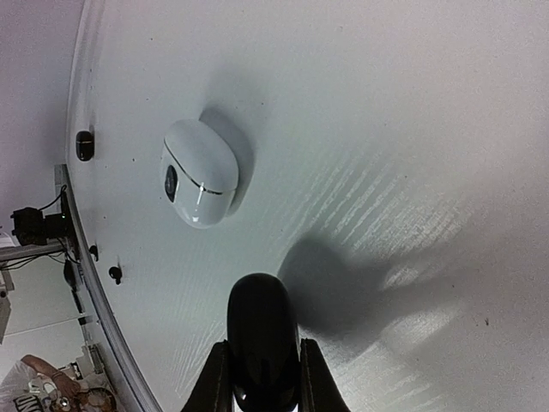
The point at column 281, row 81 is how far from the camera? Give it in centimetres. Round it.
Looks like 11 cm.
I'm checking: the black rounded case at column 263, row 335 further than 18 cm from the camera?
no
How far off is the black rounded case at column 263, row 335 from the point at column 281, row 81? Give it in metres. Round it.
My estimate is 0.09 m.
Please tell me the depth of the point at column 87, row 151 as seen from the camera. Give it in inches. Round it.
About 14 in from the camera.
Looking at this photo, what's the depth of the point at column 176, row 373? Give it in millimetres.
It's 257 mm away.
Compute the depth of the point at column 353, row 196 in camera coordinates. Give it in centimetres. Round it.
Roughly 10 cm.
